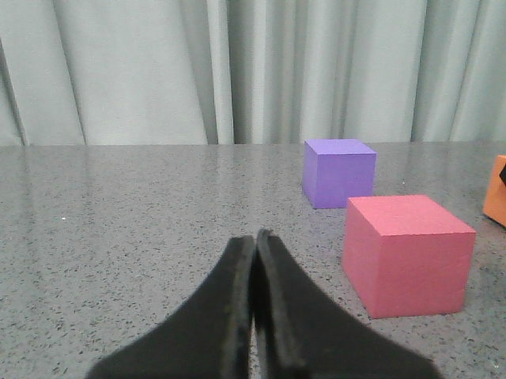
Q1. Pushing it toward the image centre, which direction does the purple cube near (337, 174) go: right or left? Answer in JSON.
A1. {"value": "left"}

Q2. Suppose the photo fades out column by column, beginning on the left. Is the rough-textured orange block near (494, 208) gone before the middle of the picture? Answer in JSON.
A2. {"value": "no"}

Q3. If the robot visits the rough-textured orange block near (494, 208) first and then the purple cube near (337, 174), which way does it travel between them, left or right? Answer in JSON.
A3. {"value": "left"}

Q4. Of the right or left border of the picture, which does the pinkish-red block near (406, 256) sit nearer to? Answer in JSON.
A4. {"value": "right"}

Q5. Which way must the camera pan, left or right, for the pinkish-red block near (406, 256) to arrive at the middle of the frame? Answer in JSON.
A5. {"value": "right"}

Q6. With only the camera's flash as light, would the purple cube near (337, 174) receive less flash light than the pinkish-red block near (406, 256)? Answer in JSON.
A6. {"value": "yes"}

